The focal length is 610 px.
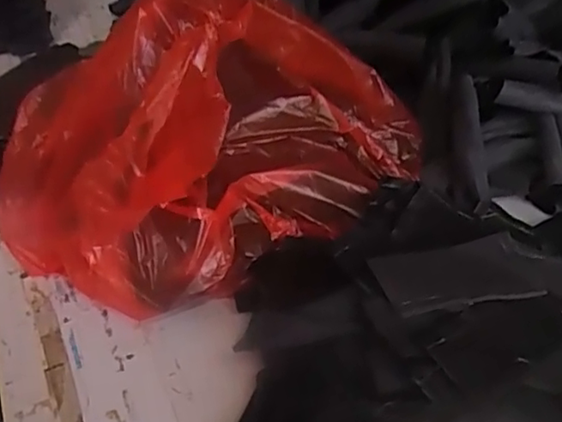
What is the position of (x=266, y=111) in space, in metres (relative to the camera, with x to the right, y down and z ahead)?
(-0.013, -0.088, 0.537)

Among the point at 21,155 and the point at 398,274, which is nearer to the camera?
the point at 398,274

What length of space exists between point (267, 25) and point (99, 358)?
28.8 cm

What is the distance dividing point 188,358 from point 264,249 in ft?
0.34

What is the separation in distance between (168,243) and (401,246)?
0.18 metres

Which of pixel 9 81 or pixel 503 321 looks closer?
pixel 503 321

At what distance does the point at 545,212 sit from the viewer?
57.1 centimetres

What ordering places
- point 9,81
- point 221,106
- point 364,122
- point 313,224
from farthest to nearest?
1. point 9,81
2. point 364,122
3. point 313,224
4. point 221,106

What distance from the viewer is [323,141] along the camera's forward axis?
1.830 feet

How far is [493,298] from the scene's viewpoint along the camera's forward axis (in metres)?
0.42

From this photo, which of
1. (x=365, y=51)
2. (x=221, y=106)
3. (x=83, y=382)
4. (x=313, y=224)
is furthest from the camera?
(x=365, y=51)

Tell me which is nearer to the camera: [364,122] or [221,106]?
[221,106]

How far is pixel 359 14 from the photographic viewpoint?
2.094ft

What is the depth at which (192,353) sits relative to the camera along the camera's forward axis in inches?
18.11

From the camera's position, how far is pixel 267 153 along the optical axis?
0.56 meters

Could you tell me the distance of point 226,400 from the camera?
0.43 meters

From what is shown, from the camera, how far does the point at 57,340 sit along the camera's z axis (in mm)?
477

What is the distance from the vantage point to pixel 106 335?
1.564 feet

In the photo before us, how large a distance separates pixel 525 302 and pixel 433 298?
66 mm

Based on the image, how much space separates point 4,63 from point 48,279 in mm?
497

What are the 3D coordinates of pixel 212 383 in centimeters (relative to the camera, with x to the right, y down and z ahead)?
(-5.0, 12.5, 43.9)

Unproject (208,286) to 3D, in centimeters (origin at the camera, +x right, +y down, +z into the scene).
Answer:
(-5.6, 5.9, 46.6)

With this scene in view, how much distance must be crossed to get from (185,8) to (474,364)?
0.925 feet
